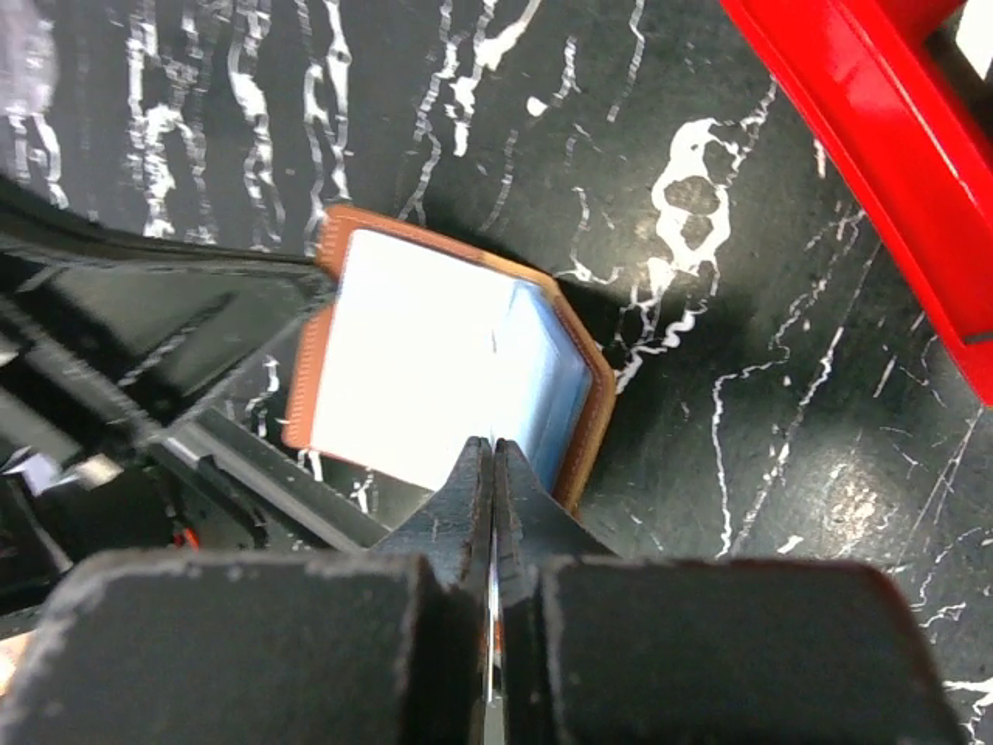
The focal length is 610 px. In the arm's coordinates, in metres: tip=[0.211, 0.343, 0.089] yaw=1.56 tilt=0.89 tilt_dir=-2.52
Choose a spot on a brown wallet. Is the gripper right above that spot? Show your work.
Brown wallet: pixel (343, 221)
Going straight down, the gripper lands at: (625, 400)
Error right in the image ≈ -0.092 m
Error up in the image ≈ 0.062 m
Image right, in the arm's axes = (cos(yaw), sin(yaw)) = (cos(1.56), sin(1.56)) = (0.011, 1.000)
Image up, in the arm's axes = (-sin(yaw), cos(yaw)) = (-1.000, 0.011)
Move = error right · image right + error up · image up = -0.092 · (0.011, 1.000) + 0.062 · (-1.000, 0.011) = (-0.063, -0.091) m
Goal = tip + move = (0.211, 0.343) + (-0.063, -0.091) = (0.148, 0.252) m
Length of the move = √((-0.063)² + (-0.091)²) = 0.111 m
Lined up (within 0.02 m)? 0.111 ≥ 0.02, so no
